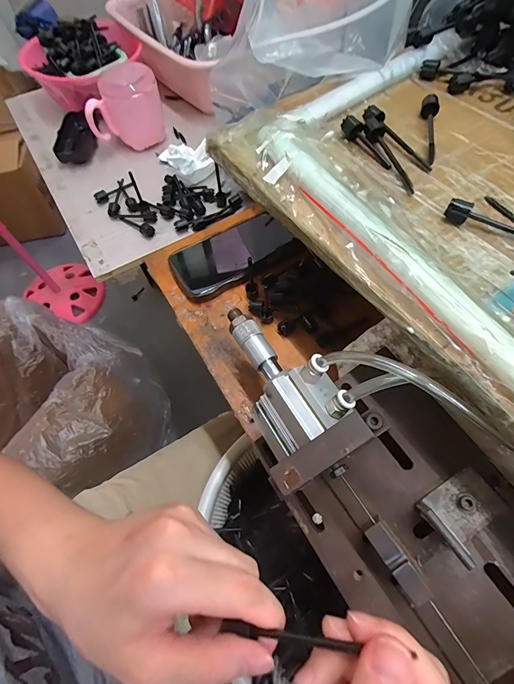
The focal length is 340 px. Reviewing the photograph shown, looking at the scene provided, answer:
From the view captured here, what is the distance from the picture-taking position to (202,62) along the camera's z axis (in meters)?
0.529

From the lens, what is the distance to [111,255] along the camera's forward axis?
0.447 m

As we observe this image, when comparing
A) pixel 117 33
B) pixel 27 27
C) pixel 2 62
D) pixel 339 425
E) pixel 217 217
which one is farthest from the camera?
pixel 2 62

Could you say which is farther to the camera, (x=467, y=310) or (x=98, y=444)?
(x=98, y=444)

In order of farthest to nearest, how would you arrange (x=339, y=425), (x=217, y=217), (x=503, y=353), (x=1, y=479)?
(x=217, y=217) → (x=1, y=479) → (x=339, y=425) → (x=503, y=353)

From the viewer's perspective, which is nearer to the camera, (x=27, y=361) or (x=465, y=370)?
(x=465, y=370)

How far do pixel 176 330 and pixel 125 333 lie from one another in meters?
0.176

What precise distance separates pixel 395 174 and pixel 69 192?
0.460m

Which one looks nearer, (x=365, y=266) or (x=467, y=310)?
(x=467, y=310)

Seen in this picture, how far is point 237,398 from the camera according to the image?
1.133ft

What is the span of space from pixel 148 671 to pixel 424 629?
18.9 cm

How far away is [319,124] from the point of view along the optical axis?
1.021ft

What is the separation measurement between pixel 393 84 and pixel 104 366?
0.610 m

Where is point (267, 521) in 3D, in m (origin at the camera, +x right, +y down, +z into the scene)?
(0.014, 0.240, 0.455)

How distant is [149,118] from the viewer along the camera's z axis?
1.676 ft

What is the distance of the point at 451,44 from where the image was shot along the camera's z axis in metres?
0.361

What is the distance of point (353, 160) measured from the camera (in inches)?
11.57

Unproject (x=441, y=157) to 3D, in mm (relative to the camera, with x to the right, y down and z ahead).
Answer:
(159, -159, 295)

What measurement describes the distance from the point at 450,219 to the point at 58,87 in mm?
604

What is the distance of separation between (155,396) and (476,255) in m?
0.789

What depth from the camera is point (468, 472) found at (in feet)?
0.812

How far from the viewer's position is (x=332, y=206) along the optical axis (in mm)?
261

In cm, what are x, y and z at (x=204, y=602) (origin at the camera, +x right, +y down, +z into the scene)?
(-2.4, 11.7, 15.3)
